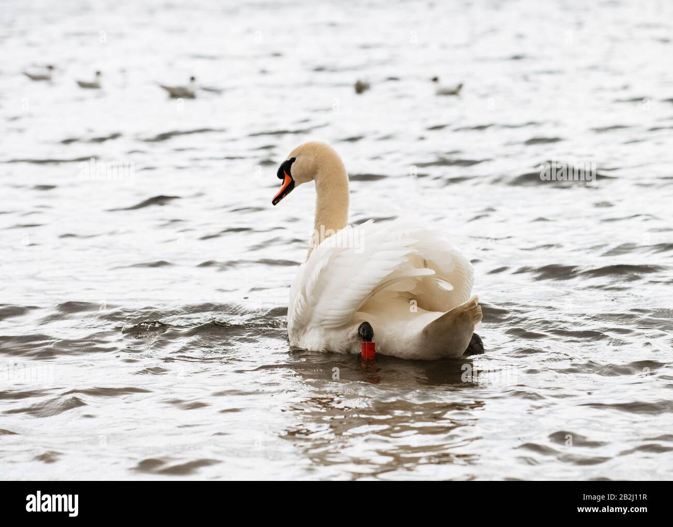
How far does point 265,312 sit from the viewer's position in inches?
350

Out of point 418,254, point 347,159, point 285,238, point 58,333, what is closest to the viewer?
point 418,254

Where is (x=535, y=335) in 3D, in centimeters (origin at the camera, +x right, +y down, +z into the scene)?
(161, 58, 780)

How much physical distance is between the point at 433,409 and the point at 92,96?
778 inches

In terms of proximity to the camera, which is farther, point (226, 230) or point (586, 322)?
point (226, 230)

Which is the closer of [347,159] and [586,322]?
[586,322]

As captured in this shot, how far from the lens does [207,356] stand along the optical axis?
7625 mm

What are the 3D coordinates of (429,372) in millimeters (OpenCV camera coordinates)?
(668, 783, 6910)

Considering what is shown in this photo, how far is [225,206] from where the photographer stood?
13.5m

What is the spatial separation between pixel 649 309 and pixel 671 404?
89.6 inches

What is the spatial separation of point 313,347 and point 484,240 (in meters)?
4.12

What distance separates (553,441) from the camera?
5.49 meters

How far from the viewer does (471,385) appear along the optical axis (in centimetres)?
666

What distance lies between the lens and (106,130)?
63.5 ft

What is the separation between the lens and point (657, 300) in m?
8.39

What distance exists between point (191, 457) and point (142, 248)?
622cm

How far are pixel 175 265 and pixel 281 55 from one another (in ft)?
63.9

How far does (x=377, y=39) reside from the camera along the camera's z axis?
31984mm

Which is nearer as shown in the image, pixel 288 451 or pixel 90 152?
pixel 288 451

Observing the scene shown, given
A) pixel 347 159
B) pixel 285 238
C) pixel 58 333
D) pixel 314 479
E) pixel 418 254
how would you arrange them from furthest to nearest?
pixel 347 159 → pixel 285 238 → pixel 58 333 → pixel 418 254 → pixel 314 479

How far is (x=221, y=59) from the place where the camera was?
2953 cm
